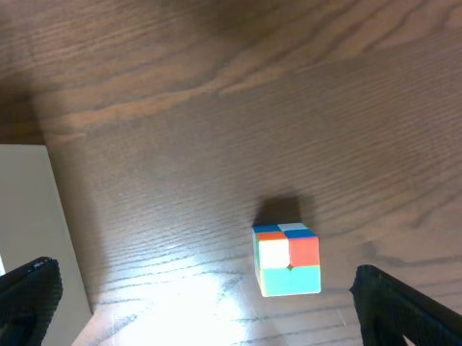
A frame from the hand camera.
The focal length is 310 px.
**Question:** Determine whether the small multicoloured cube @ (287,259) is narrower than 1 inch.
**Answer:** Nope.

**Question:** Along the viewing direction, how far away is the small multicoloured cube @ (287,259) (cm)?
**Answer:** Approximately 26.2 centimeters.

